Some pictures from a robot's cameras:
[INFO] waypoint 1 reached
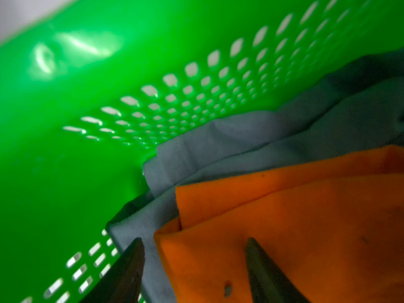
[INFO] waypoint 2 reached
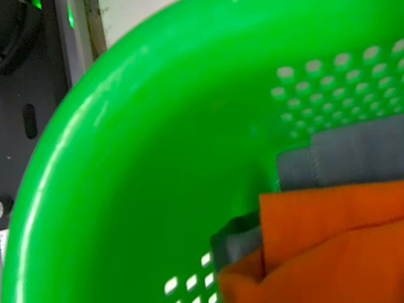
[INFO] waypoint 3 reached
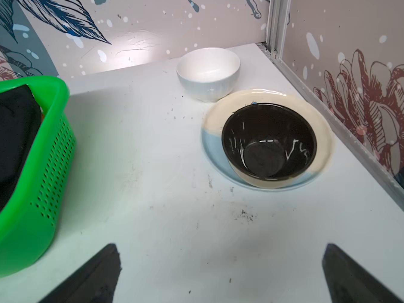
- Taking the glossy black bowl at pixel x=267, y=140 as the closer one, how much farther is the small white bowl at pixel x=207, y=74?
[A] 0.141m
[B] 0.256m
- A
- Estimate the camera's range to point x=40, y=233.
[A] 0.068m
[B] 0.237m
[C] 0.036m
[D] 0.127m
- B
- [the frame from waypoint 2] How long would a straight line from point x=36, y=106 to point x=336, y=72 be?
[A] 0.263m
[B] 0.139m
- B
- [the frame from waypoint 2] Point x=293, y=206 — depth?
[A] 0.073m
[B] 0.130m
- B
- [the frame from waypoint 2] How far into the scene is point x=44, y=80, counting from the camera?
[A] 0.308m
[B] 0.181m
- B
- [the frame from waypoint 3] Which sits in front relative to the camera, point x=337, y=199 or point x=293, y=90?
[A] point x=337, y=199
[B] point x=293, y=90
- A
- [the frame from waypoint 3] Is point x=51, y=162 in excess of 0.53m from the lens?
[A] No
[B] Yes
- A
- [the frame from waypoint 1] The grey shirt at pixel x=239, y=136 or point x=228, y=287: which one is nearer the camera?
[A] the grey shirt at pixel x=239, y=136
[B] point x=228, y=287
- B
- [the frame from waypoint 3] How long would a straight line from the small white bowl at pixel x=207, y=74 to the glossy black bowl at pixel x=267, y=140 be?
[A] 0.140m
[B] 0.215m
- B
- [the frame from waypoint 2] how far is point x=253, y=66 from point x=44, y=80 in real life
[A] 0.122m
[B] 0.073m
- A
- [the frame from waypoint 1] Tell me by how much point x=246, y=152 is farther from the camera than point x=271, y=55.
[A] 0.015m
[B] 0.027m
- B
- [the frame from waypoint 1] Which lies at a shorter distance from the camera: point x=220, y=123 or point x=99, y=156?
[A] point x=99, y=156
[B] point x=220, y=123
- A
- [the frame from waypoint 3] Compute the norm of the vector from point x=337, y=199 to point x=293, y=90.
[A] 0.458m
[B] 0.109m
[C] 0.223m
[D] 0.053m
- C
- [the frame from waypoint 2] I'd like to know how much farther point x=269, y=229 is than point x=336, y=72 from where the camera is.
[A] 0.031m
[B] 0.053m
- A
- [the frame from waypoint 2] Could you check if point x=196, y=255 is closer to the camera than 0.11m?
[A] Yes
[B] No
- B
